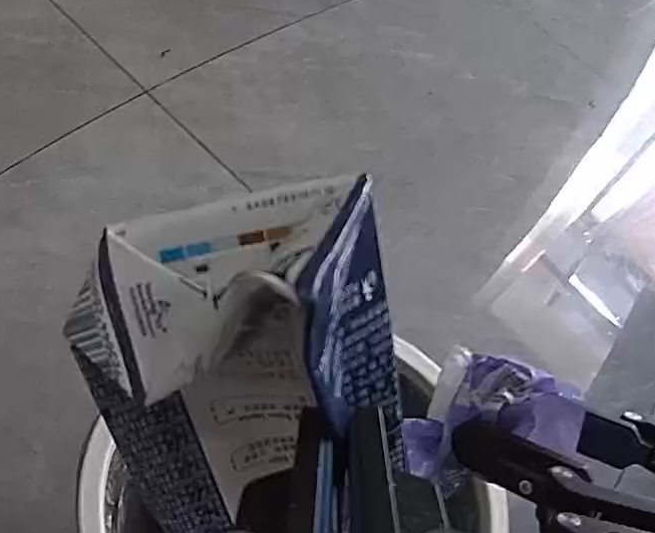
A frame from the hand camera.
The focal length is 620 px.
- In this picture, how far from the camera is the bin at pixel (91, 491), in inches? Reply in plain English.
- The bin at pixel (91, 491) sits 11.5 inches from the camera.
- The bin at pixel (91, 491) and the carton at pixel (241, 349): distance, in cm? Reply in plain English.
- The segment joining the bin at pixel (91, 491) and the carton at pixel (241, 349) has a length of 21.6 centimetres.
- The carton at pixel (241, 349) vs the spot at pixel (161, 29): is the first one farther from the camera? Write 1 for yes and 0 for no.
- 0
